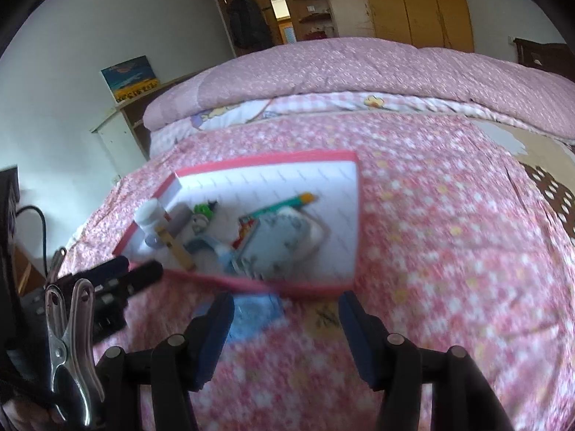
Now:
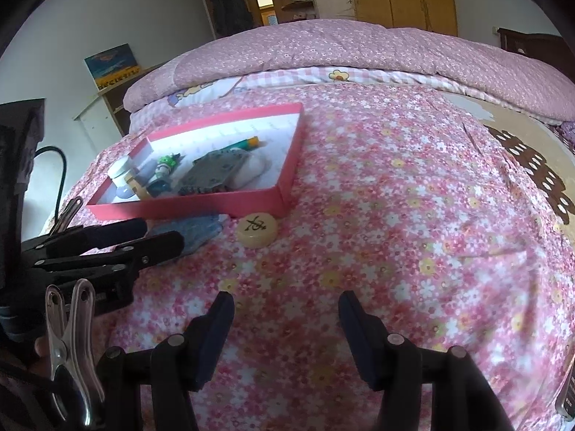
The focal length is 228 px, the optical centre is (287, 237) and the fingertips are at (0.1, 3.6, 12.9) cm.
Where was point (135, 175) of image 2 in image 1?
[167, 226]
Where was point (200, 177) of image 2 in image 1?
[259, 257]
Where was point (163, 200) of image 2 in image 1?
[212, 278]
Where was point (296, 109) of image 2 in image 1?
[350, 158]
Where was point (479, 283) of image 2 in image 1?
[518, 362]
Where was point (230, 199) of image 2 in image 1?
[297, 288]
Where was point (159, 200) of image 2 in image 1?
[207, 277]
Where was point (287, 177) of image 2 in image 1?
[357, 259]
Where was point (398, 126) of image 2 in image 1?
[453, 181]
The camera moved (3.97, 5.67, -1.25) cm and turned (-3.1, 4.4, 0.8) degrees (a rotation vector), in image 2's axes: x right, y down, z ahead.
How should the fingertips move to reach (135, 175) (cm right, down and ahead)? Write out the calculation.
Match in image 1: (167, 226)
Lens distortion: too large to triangulate
Depth by eye ≈ 24.6 cm
Right of the camera ≈ -20.4 cm
Down from the camera ≈ -8.2 cm
Offset = (right, down, depth) - fingertips = (-20.4, -8.2, 24.6) - (0.1, 3.6, 12.9) = (-20.5, -11.8, 11.7) cm
Between the fingers? no
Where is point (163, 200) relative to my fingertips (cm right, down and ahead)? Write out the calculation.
Match in image 1: (212, 278)
Lens distortion: too large to triangulate
Depth by eye ≈ 18.0 cm
Right of the camera ≈ -11.2 cm
Down from the camera ≈ -3.3 cm
Offset = (right, down, depth) - fingertips = (-11.2, -3.3, 18.0) - (0.1, 3.6, 12.9) = (-11.3, -6.9, 5.1) cm
Between the fingers? no
